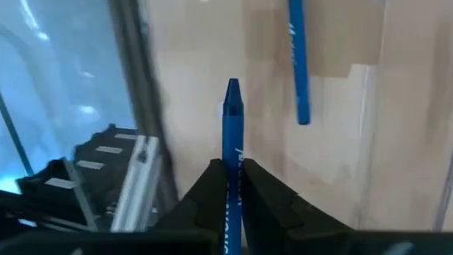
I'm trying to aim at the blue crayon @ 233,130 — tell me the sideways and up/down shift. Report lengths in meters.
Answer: In its own frame, the gripper should go toward the blue crayon @ 233,130 by 0.002 m to the left and 0.019 m up.
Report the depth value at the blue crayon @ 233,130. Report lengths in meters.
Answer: The blue crayon @ 233,130 is at a depth of 0.096 m.
